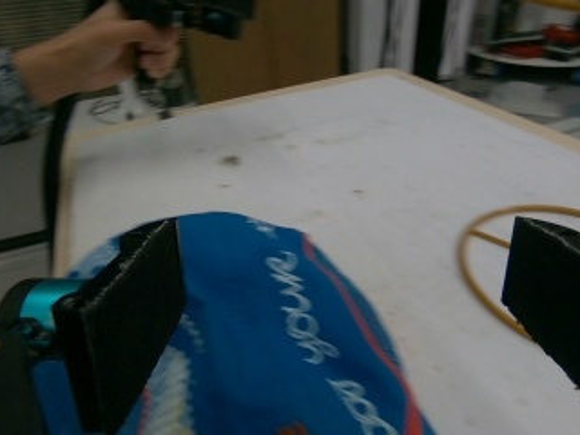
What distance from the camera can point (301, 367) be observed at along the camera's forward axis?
149 mm

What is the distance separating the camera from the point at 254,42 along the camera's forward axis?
1.845 m

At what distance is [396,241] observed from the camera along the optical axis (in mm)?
316

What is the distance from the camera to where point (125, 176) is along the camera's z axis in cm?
44.5

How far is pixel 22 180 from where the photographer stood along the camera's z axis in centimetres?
178.0

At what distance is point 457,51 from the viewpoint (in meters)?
2.322

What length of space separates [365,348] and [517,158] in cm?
34.7

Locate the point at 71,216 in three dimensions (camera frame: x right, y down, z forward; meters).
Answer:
(-0.213, -0.001, 0.389)

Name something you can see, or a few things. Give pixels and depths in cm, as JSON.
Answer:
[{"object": "cap", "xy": [281, 334], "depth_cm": 15.9}]

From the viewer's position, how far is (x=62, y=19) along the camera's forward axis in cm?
213.3

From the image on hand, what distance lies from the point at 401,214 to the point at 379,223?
24 millimetres

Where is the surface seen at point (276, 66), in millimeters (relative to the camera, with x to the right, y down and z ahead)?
(-65, -742, 1930)

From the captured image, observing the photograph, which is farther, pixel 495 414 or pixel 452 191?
pixel 452 191

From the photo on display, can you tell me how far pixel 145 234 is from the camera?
0.282ft

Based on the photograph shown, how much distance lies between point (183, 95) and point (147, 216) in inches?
80.01

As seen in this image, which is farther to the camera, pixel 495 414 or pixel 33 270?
pixel 33 270

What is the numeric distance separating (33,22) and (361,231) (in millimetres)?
2493

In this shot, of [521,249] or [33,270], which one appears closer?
[521,249]
